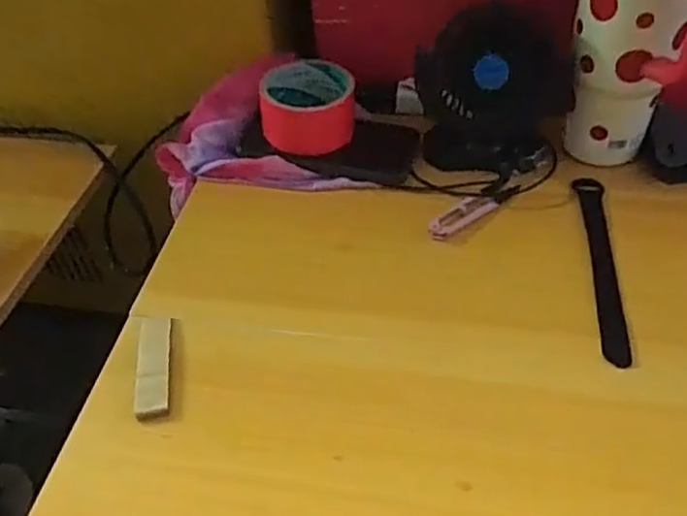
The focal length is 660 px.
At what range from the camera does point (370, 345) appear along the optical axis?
503 millimetres

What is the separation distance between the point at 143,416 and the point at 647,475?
1.100 feet

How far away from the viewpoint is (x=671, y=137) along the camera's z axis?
57.7 centimetres

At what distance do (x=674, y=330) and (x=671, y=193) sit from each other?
15.1 cm

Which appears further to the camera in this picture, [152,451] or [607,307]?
[607,307]

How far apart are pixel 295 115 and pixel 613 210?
0.29m

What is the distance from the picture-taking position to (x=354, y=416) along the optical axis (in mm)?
468

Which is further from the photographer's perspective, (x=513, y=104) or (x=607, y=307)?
(x=513, y=104)

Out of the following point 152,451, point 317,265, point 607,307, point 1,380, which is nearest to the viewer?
point 152,451

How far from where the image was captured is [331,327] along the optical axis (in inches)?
20.20

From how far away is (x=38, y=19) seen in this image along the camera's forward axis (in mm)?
770

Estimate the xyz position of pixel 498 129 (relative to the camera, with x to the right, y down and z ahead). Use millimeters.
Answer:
(140, -116, 597)

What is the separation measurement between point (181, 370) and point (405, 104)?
1.156 ft

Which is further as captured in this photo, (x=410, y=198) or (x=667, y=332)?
(x=410, y=198)

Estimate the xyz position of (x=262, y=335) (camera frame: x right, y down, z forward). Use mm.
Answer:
(-61, 58, 501)

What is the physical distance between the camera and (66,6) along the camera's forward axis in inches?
30.48

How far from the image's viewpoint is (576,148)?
1.947 feet

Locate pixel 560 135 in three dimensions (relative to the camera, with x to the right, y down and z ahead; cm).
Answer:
(19.6, -11.1, 60.0)

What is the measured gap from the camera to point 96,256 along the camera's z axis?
3.753 feet

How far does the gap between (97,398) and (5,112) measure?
464 mm

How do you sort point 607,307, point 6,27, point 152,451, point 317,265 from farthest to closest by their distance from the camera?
point 6,27
point 317,265
point 607,307
point 152,451

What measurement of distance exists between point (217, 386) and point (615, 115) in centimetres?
40.0

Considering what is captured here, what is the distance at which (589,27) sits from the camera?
0.52 m
